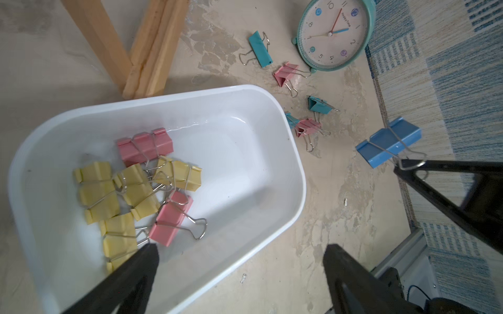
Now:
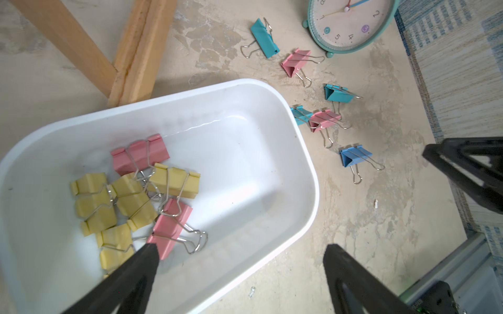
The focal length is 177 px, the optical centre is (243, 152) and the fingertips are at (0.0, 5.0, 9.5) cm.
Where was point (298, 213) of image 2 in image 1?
[287, 207]
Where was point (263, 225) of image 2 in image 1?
[256, 217]
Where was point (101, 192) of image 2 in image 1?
[110, 180]
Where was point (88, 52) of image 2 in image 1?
[112, 45]
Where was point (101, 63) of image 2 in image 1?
[121, 56]
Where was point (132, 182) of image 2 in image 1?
[140, 172]
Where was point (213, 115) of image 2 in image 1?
[215, 115]
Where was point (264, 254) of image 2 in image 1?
[256, 243]
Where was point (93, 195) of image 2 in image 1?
[100, 183]
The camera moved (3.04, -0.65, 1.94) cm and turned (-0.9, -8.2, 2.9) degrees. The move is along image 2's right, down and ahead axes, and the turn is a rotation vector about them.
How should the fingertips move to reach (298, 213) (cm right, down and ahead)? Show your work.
In image 1: (287, 207)
Lens distortion: small
With the camera's turn undone = (287, 207) rotated by (0.9, 8.2, -2.9) degrees = (318, 204)
Shift in x = 318 - 298 = 20 px
Pixels from centre = 318 - 243 = 75 px
Depth = (focal length * move right - pixels from centre * move ahead) / shift = (177 * 3.04 - 75 * 1.94) / 20 = (538.08 - 145.5) / 20 = 392.58 / 20 = 19.6 cm
Right of the camera ≈ 6.1 cm
Down from the camera ≈ 6.4 cm
Offset = (right, down, depth) - fingertips = (6.1, 6.4, 19.6) - (0.0, 5.0, 9.5) = (6.1, 1.4, 10.1) cm
Would the fingertips close on that exact spot? no
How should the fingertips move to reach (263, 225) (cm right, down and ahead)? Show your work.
In image 1: (256, 217)
Lens distortion: small
With the camera's turn undone = (256, 217) rotated by (0.9, 8.2, -2.9) degrees = (285, 214)
Shift in x = 285 - 263 = 22 px
Pixels from centre = 285 - 243 = 42 px
Depth = (focal length * move right - pixels from centre * move ahead) / shift = (177 * 3.04 - 42 * 1.94) / 22 = (538.08 - 81.48) / 22 = 456.6 / 22 = 20.8 cm
Right of the camera ≈ 2.4 cm
Down from the camera ≈ 8.0 cm
Offset = (right, down, depth) - fingertips = (2.4, 8.0, 20.8) - (0.0, 5.0, 9.5) = (2.4, 3.0, 11.3) cm
Would the fingertips close on that exact spot? no
